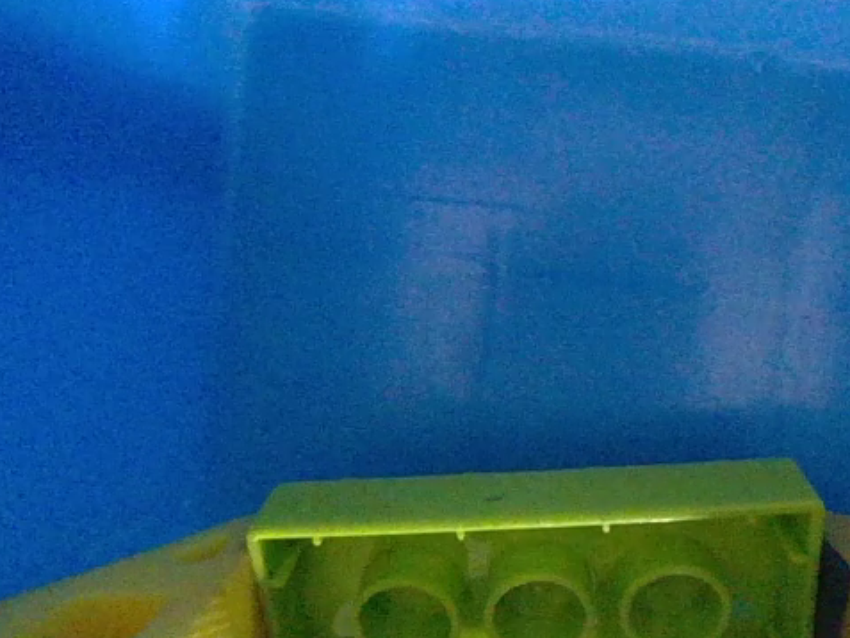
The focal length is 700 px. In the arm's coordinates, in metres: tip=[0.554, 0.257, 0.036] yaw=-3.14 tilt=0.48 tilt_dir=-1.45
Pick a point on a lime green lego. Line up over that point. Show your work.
Lime green lego: pixel (653, 588)
Where the gripper would land: (542, 553)
Offset right in the image ≈ 0.014 m
Offset up in the image ≈ -0.002 m
Image right, in the arm's axes = (cos(yaw), sin(yaw)) = (cos(-3.14), sin(-3.14)) = (-1.000, -0.002)
Image up, in the arm's axes = (-sin(yaw), cos(yaw)) = (0.002, -1.000)
Move = offset right · image right + offset up · image up = 0.014 · (-1.000, -0.002) + (-0.002) · (0.002, -1.000) = (-0.014, 0.002) m
Target = tip + move = (0.554, 0.257) + (-0.014, 0.002) = (0.540, 0.259) m
Length of the move = √((-0.014)² + 0.002²) = 0.014 m
Lined up before the move (within 0.02 m)? 0.014 < 0.02, so yes
